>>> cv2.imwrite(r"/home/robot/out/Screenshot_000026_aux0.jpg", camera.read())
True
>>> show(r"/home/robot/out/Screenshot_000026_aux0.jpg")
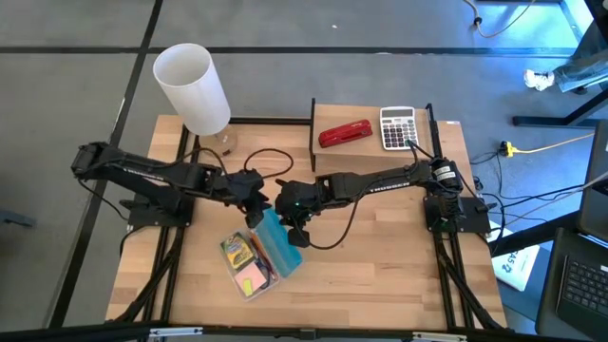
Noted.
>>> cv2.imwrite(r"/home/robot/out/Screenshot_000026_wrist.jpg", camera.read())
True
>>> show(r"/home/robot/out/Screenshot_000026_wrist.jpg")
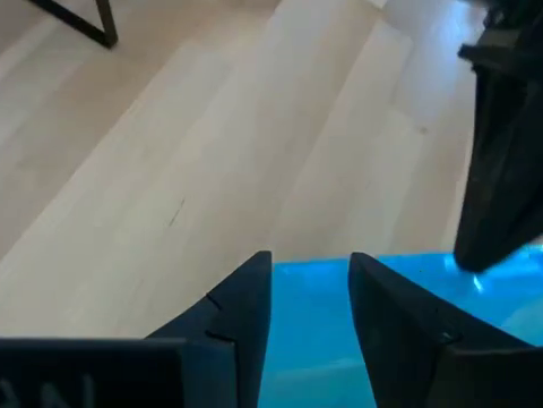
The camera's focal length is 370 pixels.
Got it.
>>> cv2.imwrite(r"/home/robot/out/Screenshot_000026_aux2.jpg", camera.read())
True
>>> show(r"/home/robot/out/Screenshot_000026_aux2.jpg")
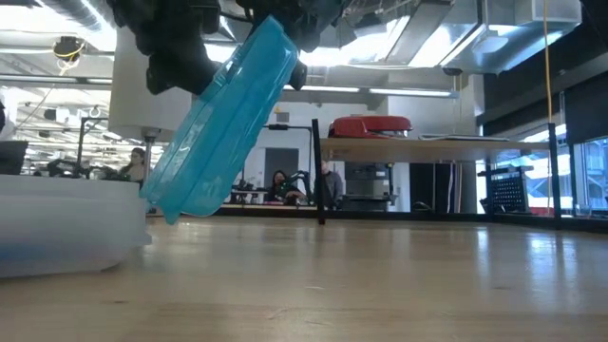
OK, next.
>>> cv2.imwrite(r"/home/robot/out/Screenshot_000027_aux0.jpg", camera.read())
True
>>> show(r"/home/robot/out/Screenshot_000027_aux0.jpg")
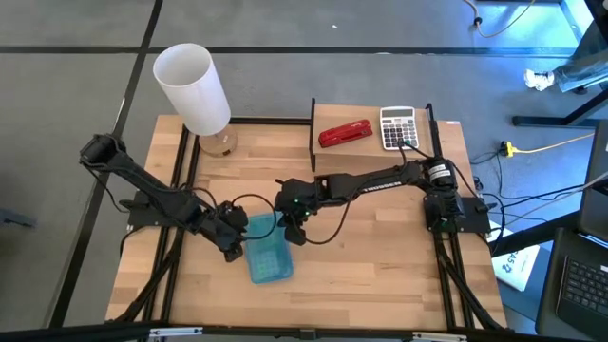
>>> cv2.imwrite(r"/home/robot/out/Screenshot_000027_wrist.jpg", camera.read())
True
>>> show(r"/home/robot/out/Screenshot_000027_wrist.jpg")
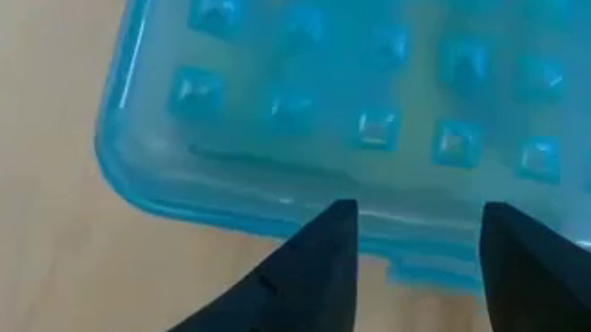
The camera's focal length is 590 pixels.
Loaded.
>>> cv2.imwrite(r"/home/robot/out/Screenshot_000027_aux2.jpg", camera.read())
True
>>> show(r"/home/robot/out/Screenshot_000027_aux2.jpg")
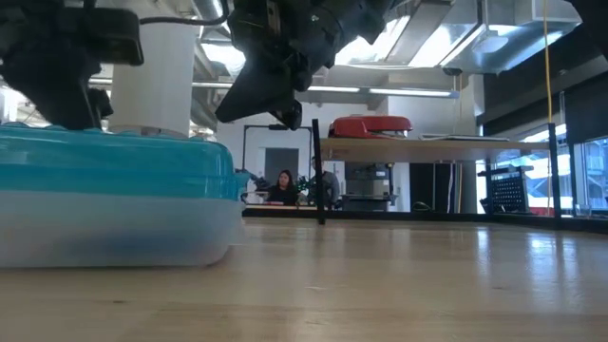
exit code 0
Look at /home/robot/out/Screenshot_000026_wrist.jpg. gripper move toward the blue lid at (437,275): 1.9 inches right, 0.6 inches down, 0.9 inches forward
